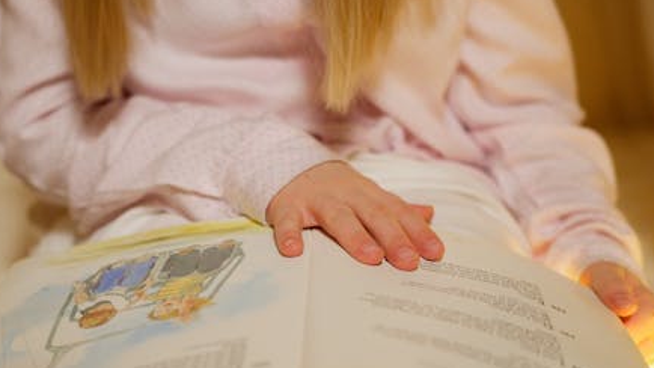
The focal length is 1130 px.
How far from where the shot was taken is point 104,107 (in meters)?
0.83

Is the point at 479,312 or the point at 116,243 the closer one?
the point at 479,312

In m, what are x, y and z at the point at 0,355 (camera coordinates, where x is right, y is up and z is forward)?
(-0.16, -0.08, 0.55)

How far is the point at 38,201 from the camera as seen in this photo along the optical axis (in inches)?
39.5

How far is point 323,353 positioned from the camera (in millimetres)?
487

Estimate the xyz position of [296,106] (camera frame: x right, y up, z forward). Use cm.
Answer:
(-2, 6, 82)

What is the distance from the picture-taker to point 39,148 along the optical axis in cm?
83

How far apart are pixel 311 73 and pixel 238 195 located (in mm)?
152

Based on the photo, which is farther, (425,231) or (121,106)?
(121,106)

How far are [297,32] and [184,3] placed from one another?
3.2 inches

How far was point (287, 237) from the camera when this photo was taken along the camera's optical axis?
2.01ft

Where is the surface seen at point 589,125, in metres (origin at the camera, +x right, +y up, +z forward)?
(0.27, 0.06, 1.16)

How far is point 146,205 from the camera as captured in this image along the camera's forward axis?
30.4 inches

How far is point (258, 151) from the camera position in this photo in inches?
28.5

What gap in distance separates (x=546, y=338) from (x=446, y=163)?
0.94 ft

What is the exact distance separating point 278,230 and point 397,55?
237 mm

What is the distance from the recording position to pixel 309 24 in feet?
2.61

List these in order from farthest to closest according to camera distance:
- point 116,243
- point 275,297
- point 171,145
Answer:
point 171,145 → point 116,243 → point 275,297

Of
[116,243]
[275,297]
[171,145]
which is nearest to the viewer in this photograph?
[275,297]

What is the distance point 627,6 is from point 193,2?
0.51 m

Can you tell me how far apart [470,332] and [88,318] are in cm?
19

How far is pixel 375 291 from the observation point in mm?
560

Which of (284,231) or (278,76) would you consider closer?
(284,231)
